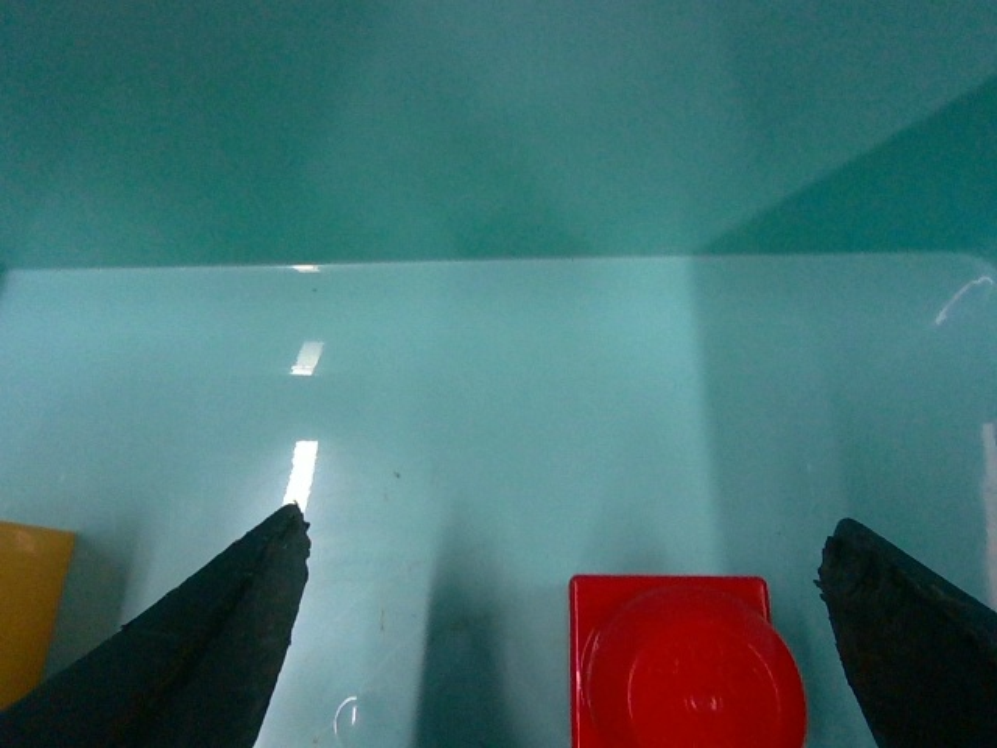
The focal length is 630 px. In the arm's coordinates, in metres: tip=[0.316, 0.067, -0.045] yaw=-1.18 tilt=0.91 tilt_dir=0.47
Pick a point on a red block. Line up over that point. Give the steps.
Red block: at (686, 664)
Spot straight below the gripper: (568, 559)
Offset right in the picture: about 0.016 m
Offset up in the picture: about -0.019 m
Picture right, in the arm's axes = (cos(yaw), sin(yaw)) = (cos(-1.18), sin(-1.18)) = (0.381, -0.925)
Picture up, in the arm's axes = (-sin(yaw), cos(yaw)) = (0.925, 0.381)
Move = offset right * picture right + offset up * picture up = 0.016 * (0.381, -0.925) + (-0.019) * (0.925, 0.381) = (-0.011, -0.022) m
Target = tip + move = (0.316, 0.067) + (-0.011, -0.022) = (0.305, 0.045) m
Length of the move = sqrt((-0.011)^2 + (-0.022)^2) = 0.025 m
Lined up to begin with (within 0.02 m)? 0.025 >= 0.02, so no
